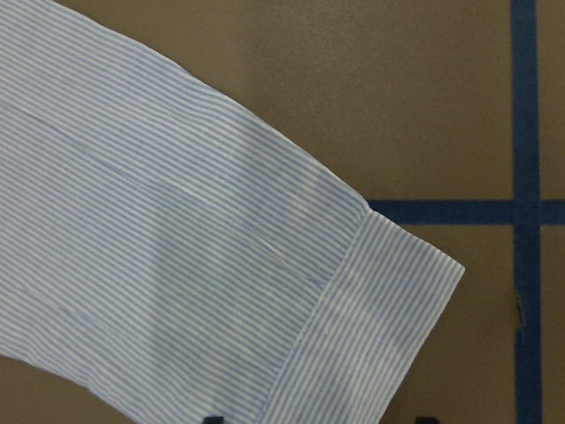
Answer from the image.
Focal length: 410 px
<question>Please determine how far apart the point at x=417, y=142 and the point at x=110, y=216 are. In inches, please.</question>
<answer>5.2 inches</answer>
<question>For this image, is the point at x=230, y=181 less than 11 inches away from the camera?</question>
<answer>yes</answer>
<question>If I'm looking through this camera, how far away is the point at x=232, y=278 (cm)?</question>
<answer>16.9 centimeters</answer>
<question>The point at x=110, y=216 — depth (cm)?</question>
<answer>17.6 centimeters</answer>
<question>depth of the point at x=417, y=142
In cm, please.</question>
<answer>16.5 centimeters</answer>
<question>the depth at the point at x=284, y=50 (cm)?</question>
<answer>17.2 centimeters</answer>
